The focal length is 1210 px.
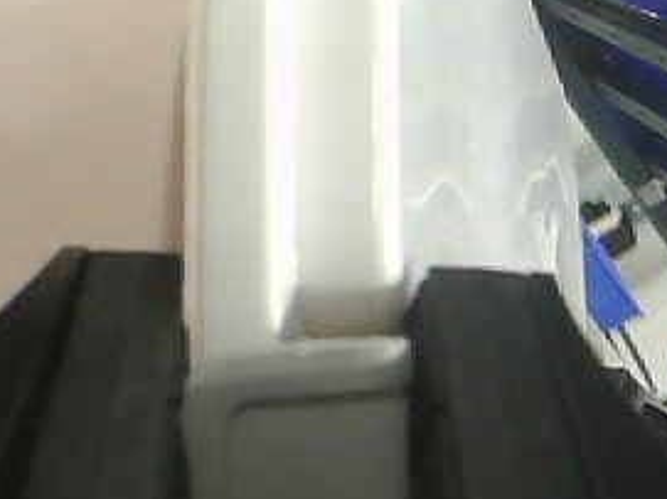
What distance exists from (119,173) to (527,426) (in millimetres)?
55

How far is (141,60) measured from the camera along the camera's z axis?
0.420 ft

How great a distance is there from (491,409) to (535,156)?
0.342ft

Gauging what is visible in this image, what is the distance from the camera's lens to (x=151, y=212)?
0.124 metres

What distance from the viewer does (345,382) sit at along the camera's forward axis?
0.325ft

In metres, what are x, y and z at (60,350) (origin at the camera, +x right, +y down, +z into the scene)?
(-0.022, 0.008, 0.097)

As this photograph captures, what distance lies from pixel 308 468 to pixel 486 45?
8.0 centimetres

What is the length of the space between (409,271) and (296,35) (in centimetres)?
2.3

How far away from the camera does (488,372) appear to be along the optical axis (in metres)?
0.095

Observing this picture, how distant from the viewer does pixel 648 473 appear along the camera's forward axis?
8.6 centimetres

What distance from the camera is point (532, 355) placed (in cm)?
9.8

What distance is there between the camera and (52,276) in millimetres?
105

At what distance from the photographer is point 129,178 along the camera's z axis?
0.125m

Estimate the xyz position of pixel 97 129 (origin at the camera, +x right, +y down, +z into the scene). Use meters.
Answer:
(-0.025, -0.013, 0.128)

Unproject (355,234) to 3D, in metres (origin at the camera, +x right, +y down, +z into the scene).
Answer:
(0.002, -0.001, 0.104)

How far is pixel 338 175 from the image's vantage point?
0.343 ft

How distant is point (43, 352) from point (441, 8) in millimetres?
67

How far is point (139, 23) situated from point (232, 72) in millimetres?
32
